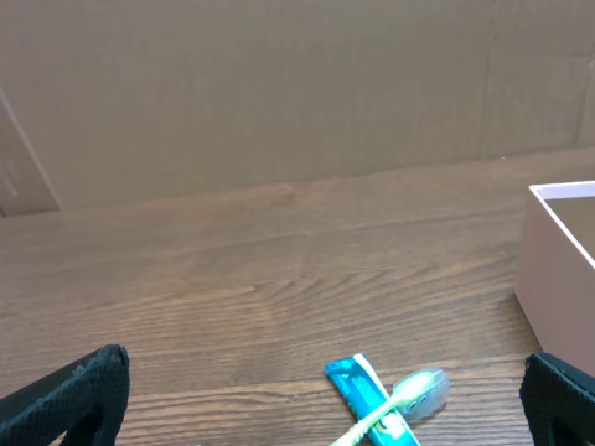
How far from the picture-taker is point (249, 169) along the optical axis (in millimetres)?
613

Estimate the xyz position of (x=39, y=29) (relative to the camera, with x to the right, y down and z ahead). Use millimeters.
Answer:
(-322, -242, 525)

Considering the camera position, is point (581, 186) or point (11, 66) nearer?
point (581, 186)

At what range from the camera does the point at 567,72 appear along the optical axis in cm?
52.7

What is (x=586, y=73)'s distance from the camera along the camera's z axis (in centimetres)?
52.7

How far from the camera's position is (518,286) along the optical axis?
325 mm

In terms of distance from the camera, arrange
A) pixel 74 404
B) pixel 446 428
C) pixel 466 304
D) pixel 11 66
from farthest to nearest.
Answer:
pixel 11 66, pixel 466 304, pixel 446 428, pixel 74 404

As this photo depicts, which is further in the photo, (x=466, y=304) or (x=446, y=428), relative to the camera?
(x=466, y=304)

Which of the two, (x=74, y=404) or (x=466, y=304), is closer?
(x=74, y=404)

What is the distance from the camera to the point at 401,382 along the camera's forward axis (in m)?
0.281

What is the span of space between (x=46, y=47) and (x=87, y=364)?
58.8 cm

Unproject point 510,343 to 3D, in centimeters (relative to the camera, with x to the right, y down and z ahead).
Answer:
(16.1, 9.2, 29.3)

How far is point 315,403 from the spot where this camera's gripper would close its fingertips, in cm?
20.7

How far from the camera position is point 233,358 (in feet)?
1.083

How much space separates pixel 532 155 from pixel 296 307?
44.4cm

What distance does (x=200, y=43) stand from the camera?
20.74 inches

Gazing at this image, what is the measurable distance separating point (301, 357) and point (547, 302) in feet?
0.607

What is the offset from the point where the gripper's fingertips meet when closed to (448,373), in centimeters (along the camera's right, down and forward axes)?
(10.2, 7.4, 18.6)

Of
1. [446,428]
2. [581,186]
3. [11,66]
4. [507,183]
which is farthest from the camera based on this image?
[11,66]

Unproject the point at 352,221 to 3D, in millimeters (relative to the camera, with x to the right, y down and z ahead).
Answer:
(68, -2, 493)

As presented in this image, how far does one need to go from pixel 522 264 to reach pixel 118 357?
0.311 metres

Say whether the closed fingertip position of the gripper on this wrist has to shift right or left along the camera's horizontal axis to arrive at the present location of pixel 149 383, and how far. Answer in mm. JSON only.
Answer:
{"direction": "left", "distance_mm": 122}

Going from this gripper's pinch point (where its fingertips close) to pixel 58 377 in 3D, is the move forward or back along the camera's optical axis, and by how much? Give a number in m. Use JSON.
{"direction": "back", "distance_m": 0.017}

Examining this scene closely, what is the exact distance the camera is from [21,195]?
64.9 centimetres

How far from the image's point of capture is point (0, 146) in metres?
0.610

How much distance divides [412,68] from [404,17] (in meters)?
0.064

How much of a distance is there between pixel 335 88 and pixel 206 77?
0.173 meters
